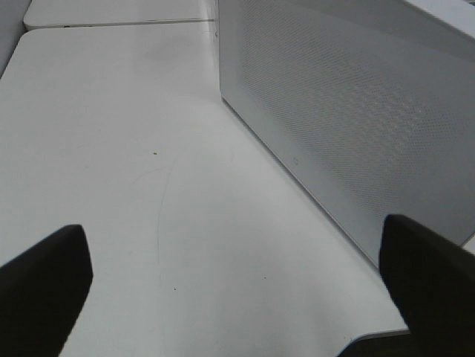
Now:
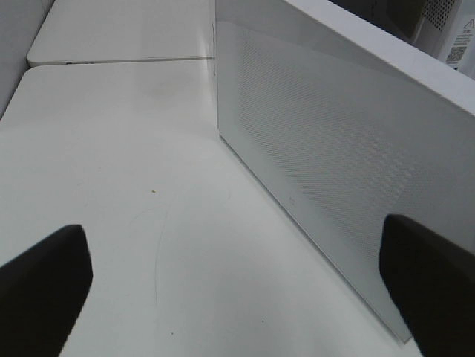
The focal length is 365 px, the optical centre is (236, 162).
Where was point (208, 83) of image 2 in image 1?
[210, 46]
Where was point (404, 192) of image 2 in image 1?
[412, 139]
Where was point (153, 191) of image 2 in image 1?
[154, 153]
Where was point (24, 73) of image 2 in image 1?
[21, 36]
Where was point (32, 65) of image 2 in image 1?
[29, 28]
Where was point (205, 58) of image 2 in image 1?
[206, 20]
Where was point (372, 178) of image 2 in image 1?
[380, 128]
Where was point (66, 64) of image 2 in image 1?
[64, 27]
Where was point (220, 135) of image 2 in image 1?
[223, 98]
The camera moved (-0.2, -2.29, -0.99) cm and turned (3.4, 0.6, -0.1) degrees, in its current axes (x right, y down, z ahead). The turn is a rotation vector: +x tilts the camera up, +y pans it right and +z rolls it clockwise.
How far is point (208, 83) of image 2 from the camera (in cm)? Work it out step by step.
In image 1: (210, 46)
Lens distortion: small
Corrected for the turn = (210, 46) rotated by (-3.4, -0.6, 0.1) degrees = (207, 69)
Shift in y = 69 - 83 = -14 px
Pixels from centre = 69 - 162 = -93 px
Depth = (focal length · move down - pixels from centre · move ahead) / shift = (365 · (-2.29) - (-93) · (-0.99)) / (-14) = (-835.85 - 92.07) / (-14) = -927.92 / (-14) = 66.3 cm
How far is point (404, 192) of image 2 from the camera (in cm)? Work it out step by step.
In image 1: (412, 139)
Lens distortion: small
Corrected for the turn = (412, 139) rotated by (-3.4, -0.6, 0.1) degrees = (407, 161)
Shift in y = 161 - 192 = -31 px
Pixels from centre = 161 - 162 = -1 px
Depth = (focal length · move down - pixels from centre · move ahead) / shift = (365 · (-2.29) - (-1) · (-0.99)) / (-31) = (-835.85 - 0.99) / (-31) = -836.84 / (-31) = 27.0 cm
